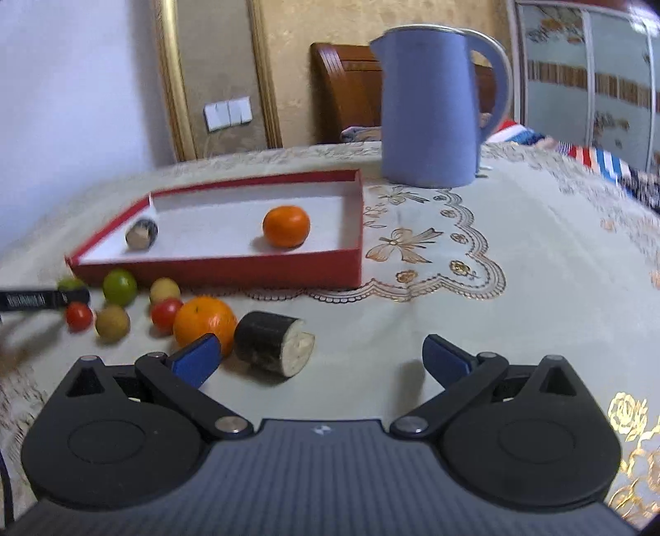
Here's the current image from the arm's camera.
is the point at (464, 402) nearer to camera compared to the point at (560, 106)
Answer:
yes
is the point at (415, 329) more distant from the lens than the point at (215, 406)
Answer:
yes
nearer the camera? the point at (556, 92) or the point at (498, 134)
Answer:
Closer: the point at (498, 134)
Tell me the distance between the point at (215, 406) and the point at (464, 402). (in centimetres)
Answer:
roughly 5.9 centimeters
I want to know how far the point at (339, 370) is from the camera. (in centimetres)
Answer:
Roughly 16.6 centimeters from the viewpoint.
